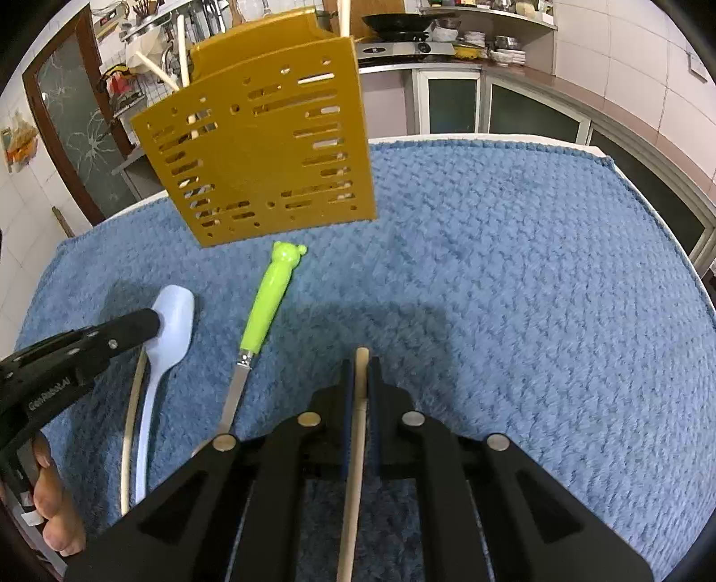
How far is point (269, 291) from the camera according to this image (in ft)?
0.504

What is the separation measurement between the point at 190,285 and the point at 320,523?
0.180m

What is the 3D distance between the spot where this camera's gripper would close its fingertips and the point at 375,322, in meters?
0.028

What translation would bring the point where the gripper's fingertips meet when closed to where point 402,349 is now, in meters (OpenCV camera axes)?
(0.021, -0.009, 0.005)

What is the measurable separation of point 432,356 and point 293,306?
83 mm

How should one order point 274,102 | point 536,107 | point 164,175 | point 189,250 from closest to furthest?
1. point 274,102
2. point 164,175
3. point 189,250
4. point 536,107

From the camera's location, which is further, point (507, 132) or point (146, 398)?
point (507, 132)

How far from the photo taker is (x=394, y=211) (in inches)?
7.79

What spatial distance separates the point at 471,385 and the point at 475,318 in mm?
38

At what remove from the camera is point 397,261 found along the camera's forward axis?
0.168 m

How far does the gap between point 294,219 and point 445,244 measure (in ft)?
0.353

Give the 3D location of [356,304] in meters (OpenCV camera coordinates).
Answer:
(-0.001, 0.006, 0.153)

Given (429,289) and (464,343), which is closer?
(464,343)

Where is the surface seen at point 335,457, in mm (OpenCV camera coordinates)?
(-6, 44, 65)

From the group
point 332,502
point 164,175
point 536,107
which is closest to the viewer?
point 332,502

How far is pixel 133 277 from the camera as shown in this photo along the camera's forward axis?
202 millimetres

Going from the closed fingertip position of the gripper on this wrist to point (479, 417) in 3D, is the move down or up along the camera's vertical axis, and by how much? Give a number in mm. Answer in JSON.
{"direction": "down", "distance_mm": 20}

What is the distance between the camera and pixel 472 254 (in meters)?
0.164

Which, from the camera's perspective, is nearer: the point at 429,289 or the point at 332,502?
the point at 332,502

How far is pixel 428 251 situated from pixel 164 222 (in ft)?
0.922

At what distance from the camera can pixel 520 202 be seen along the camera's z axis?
19.1 centimetres

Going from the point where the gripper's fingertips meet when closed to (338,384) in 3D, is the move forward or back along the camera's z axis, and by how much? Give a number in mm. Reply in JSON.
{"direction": "back", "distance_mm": 32}

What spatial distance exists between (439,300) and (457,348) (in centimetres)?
3.0

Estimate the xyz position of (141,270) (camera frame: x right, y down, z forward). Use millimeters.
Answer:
(-212, -23, 206)

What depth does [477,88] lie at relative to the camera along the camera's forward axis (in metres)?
0.836

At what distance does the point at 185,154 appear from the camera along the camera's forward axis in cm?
13.8

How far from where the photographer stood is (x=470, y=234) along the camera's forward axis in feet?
0.575
